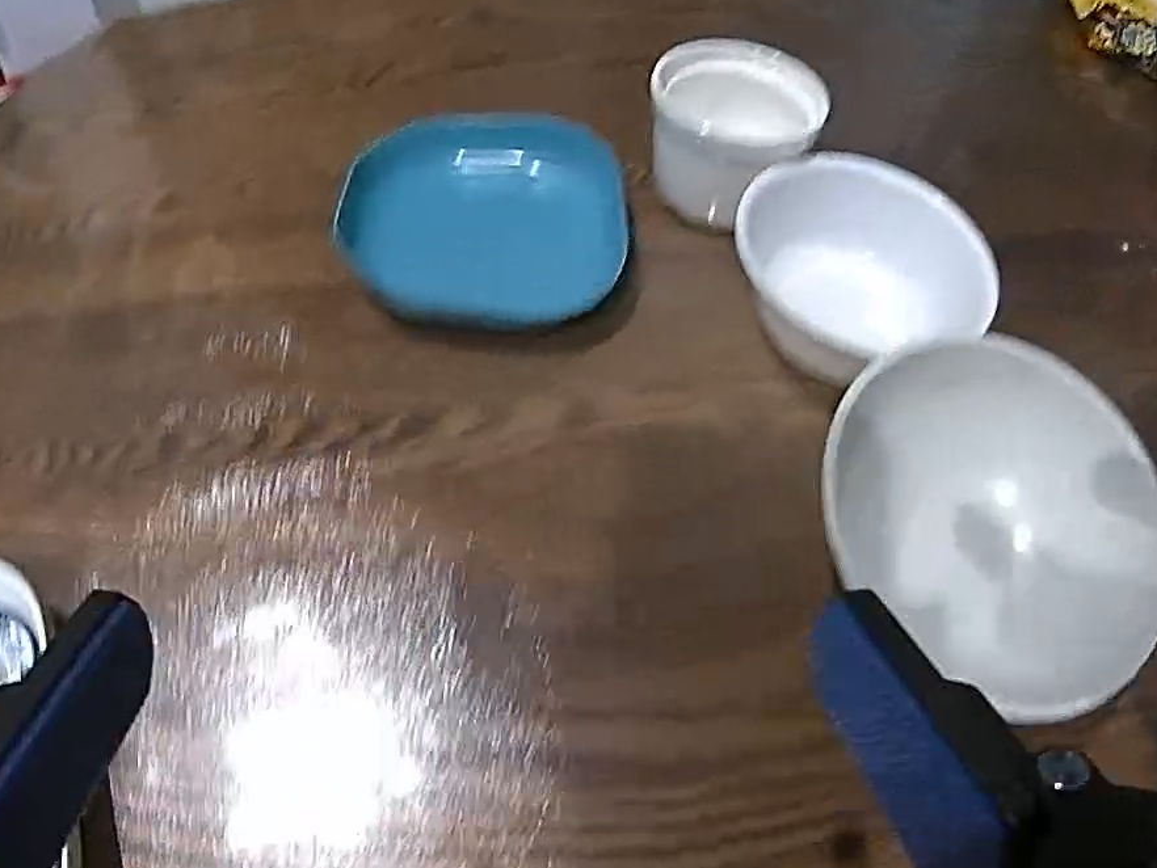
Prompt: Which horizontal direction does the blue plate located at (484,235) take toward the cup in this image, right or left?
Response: right

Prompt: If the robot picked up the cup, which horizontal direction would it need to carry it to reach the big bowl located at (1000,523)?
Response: right

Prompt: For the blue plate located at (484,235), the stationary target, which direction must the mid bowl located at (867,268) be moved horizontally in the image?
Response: left

